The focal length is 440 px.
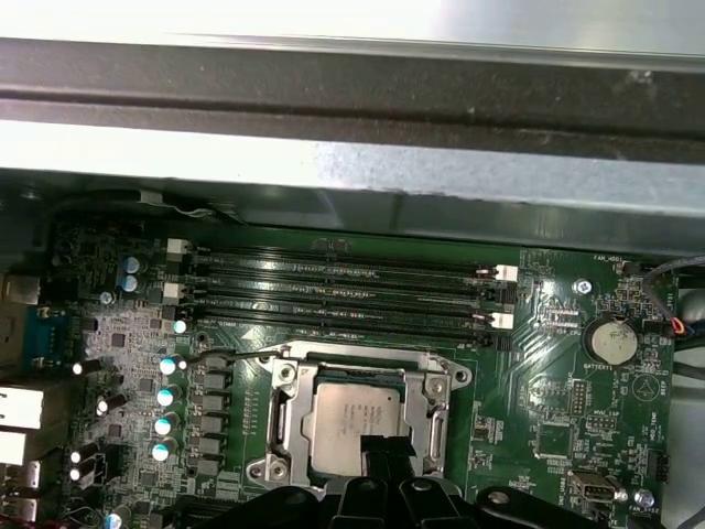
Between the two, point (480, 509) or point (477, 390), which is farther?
point (477, 390)

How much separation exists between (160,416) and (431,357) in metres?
0.135

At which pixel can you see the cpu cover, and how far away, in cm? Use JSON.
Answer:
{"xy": [288, 425], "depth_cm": 20.3}

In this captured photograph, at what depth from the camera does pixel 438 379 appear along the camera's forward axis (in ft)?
0.649

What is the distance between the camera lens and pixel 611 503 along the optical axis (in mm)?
195

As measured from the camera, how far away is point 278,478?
0.671 feet

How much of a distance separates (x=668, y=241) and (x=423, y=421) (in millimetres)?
122

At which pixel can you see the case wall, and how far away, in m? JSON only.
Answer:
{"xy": [353, 176], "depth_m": 0.060}

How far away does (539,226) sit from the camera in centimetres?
15.3

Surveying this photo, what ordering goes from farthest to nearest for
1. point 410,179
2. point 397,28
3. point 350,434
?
1. point 397,28
2. point 350,434
3. point 410,179

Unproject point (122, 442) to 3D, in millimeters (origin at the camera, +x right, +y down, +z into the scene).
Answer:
(-113, 85, 215)

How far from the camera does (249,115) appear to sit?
61 millimetres

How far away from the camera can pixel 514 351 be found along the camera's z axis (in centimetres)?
20.3

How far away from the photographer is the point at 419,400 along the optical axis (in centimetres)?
19.8

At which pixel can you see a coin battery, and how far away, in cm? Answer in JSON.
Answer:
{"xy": [609, 342], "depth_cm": 19.4}

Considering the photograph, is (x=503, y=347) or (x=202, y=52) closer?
(x=202, y=52)

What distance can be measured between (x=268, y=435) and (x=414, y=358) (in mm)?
77

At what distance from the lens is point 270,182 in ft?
0.201

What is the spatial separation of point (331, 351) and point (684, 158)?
0.168 metres

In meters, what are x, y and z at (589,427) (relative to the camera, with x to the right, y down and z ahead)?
(0.111, 0.072, 0.200)
